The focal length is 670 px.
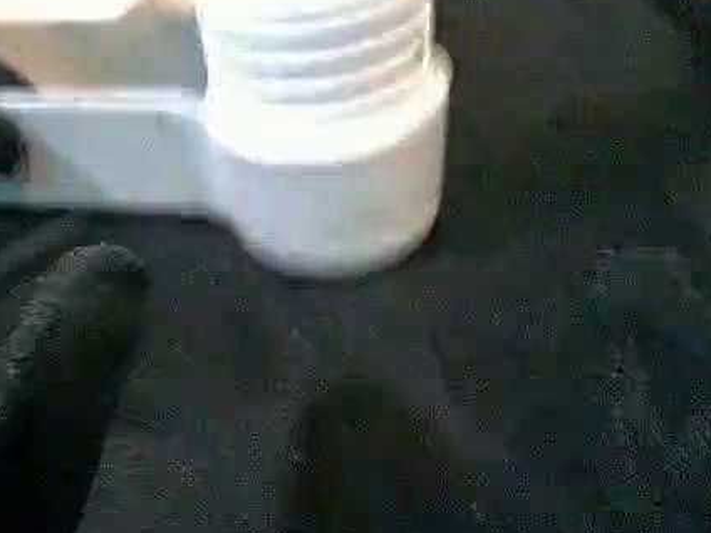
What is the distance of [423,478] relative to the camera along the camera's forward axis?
114 mm

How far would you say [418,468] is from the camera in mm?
115

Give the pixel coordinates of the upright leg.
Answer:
(316, 36)

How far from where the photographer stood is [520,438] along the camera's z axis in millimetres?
118

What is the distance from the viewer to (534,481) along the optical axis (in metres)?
0.113
